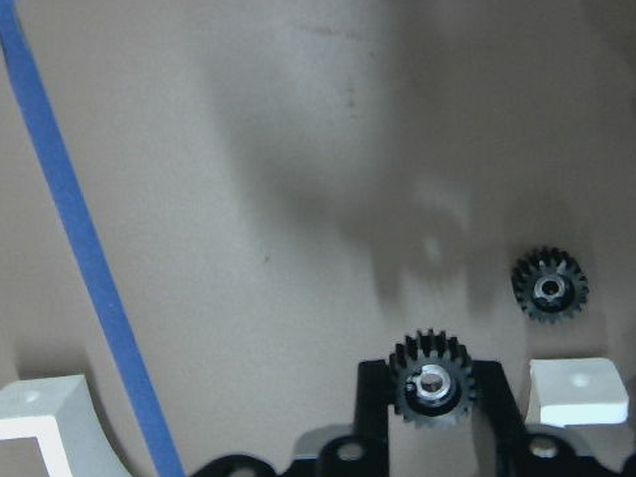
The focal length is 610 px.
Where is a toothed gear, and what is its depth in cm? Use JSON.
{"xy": [429, 365], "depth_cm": 15.2}
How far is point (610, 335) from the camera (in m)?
0.192
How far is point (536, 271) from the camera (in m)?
0.181
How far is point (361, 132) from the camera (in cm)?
17.9
